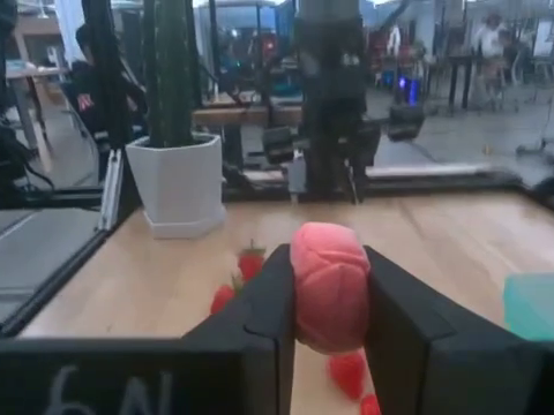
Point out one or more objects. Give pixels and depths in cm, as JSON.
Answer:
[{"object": "pink fruit", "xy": [331, 283], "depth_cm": 8.6}]

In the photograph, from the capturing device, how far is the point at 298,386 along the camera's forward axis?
0.313 metres

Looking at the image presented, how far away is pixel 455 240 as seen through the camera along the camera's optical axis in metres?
0.535

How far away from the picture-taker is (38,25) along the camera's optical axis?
4.279 meters

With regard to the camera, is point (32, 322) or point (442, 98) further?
point (442, 98)

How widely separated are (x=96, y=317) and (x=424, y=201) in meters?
0.558

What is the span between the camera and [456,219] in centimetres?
60.2

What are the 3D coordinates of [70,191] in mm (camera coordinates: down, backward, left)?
(-32, -755, 415)

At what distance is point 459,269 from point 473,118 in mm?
5088

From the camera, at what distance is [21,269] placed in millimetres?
2179

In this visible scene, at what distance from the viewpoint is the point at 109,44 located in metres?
0.620

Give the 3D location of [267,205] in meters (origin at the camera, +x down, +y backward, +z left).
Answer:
(-0.003, -0.691, 0.018)

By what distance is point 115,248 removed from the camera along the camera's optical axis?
56.4 cm

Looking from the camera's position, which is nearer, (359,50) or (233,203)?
(359,50)

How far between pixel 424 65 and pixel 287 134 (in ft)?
16.240

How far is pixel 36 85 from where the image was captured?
4649mm

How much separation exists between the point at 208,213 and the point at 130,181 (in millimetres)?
194

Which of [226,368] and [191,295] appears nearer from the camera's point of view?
[226,368]
